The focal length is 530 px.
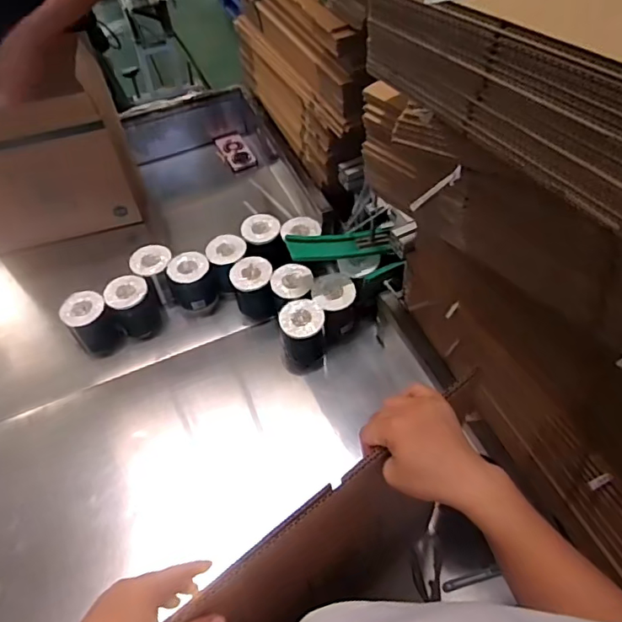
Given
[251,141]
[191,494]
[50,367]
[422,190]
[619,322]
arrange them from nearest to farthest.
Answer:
[619,322] < [422,190] < [191,494] < [50,367] < [251,141]

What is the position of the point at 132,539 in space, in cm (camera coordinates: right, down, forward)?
(-33.3, 42.7, 99.3)

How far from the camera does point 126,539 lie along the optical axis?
3.249 ft

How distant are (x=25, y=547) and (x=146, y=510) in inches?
8.41

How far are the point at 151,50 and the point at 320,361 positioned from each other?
5.901 feet

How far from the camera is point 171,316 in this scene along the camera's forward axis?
1.25 m

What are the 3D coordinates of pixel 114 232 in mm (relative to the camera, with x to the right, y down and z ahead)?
(-517, -207, 1398)

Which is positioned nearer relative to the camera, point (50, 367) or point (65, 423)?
point (65, 423)

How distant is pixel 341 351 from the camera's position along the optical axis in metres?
1.18

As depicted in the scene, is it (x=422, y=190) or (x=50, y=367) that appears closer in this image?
(x=422, y=190)

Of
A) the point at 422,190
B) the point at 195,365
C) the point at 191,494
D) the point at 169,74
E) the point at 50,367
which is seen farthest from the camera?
the point at 169,74

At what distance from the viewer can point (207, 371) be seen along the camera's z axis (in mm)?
1156

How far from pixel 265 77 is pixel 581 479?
3.539 feet

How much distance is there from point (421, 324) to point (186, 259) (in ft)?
1.76

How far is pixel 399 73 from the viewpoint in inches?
24.24

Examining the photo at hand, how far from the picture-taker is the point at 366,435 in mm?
507

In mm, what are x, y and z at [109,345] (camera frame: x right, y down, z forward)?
(-440, 77, 1165)

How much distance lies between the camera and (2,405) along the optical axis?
1.22 metres

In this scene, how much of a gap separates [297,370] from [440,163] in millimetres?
604

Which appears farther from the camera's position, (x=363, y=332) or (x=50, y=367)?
(x=50, y=367)

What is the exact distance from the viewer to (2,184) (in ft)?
4.08

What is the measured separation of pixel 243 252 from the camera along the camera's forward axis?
47.73 inches

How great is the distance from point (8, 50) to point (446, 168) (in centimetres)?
97.1
